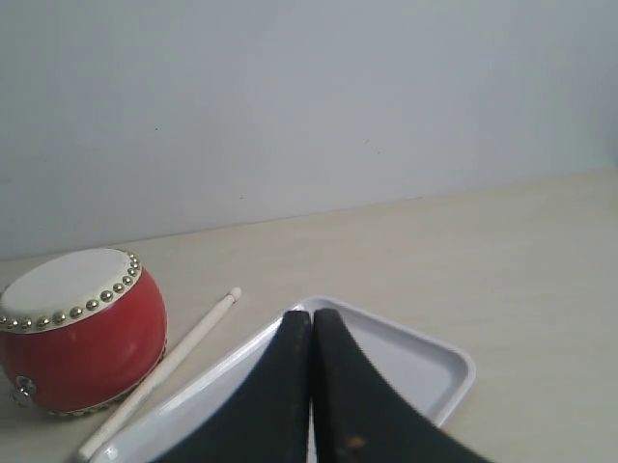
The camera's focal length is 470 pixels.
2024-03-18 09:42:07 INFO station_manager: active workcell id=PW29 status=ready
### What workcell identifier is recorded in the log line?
PW29

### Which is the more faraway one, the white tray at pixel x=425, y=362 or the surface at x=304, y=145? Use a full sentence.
Depth comparison of the white tray at pixel x=425, y=362 and the surface at x=304, y=145: the farther is the surface at x=304, y=145.

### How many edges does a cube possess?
A cube possesses twelve edges.

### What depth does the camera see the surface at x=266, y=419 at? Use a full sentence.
Measured from the camera, the surface at x=266, y=419 is 7.1 cm away.

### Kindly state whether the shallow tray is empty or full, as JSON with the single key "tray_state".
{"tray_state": "empty"}

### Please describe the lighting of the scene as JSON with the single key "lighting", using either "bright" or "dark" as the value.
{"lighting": "bright"}

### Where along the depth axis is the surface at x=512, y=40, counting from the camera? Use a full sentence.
Relative to the camera, the surface at x=512, y=40 sits at a depth of 58.7 cm.

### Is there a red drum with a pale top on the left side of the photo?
Yes, a red drum with a pale top is on the left side.

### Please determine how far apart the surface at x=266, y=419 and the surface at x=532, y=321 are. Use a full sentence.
The distance separating the surface at x=266, y=419 and the surface at x=532, y=321 is roughly 41.5 cm.

